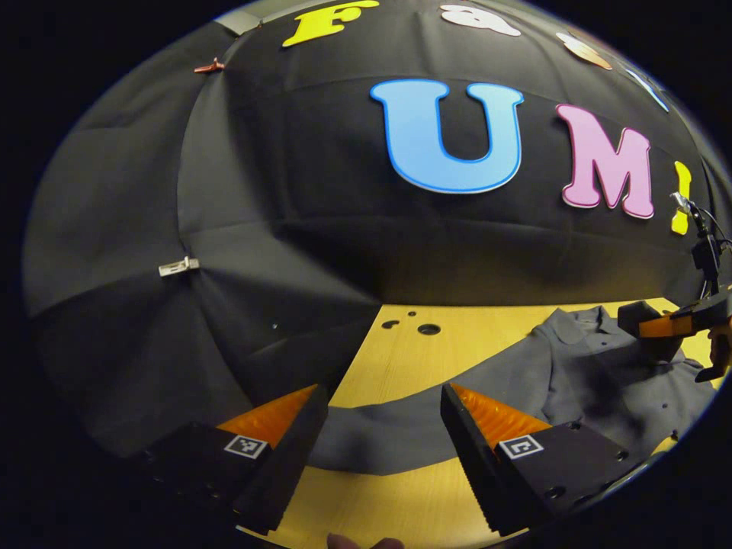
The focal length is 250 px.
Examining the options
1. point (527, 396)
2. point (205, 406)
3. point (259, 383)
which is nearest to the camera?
point (527, 396)

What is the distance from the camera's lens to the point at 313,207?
54.4 cm

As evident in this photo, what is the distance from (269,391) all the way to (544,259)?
0.80m

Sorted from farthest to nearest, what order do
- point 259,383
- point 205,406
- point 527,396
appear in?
point 259,383, point 205,406, point 527,396

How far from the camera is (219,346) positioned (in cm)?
48.0

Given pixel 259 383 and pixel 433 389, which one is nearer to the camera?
pixel 433 389

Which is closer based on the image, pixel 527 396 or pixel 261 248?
pixel 527 396

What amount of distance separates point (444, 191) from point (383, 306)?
38.2 cm

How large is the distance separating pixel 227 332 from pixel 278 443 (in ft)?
1.73

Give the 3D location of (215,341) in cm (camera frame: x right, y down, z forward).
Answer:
(-35.7, 17.5, 47.5)

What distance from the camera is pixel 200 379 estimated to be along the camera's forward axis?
1.352 ft

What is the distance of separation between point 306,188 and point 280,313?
1.159 ft

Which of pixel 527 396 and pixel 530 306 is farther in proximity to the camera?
pixel 530 306

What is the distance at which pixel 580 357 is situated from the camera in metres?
0.31

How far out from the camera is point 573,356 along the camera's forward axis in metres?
0.33

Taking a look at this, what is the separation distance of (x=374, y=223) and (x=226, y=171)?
403mm

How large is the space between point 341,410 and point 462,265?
17.35 inches

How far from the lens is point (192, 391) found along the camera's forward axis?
0.38 meters

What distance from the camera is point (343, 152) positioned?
47.0 centimetres

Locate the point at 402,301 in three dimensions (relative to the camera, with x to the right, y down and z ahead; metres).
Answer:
(0.101, 0.084, 0.658)

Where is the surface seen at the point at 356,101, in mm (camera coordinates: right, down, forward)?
(-30, -430, 409)

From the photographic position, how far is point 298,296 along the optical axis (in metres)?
0.60

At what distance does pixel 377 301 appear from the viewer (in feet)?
2.21
